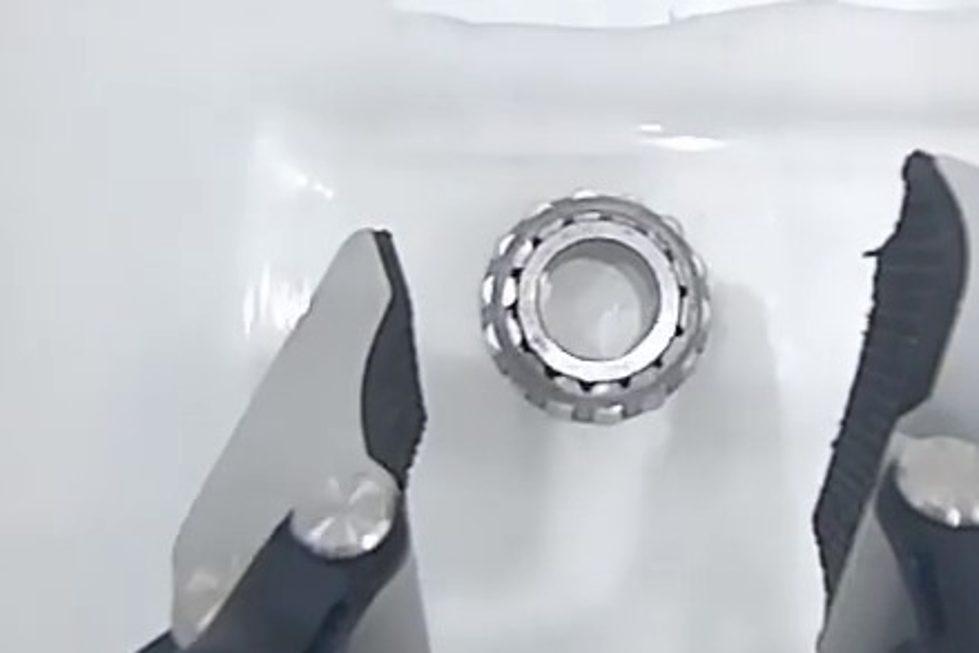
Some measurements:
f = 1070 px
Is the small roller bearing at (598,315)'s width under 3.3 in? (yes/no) yes
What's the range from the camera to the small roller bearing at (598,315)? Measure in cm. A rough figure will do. The camera is 18 cm from the small roller bearing at (598,315).
